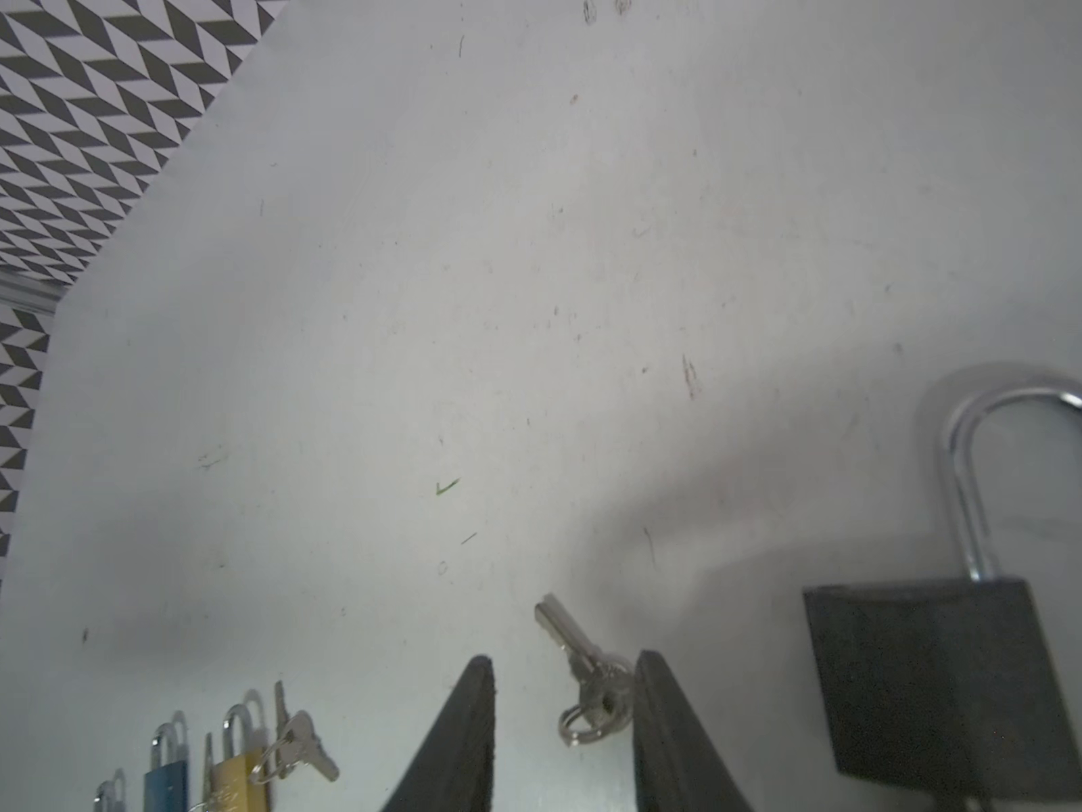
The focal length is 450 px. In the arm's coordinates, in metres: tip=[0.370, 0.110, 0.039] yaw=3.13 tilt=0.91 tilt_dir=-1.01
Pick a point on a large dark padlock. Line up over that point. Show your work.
Large dark padlock: pixel (938, 674)
Where the gripper would land: (601, 670)
Offset right in the picture ≈ 0.066 m
Offset up in the picture ≈ 0.007 m
Picture right, in the arm's axes = (cos(yaw), sin(yaw)) = (cos(3.13), sin(3.13)) = (-1.000, 0.012)
Picture up, in the arm's axes = (-sin(yaw), cos(yaw)) = (-0.012, -1.000)
Move = offset right * picture right + offset up * picture up = 0.066 * (-1.000, 0.012) + 0.007 * (-0.012, -1.000) = (-0.066, -0.006) m
Target = tip + move = (0.370, 0.110) + (-0.066, -0.006) = (0.304, 0.104) m
Length of the move = sqrt((-0.066)^2 + (-0.006)^2) = 0.066 m
Lined up before the move (within 0.02 m)? 0.066 >= 0.02, so no
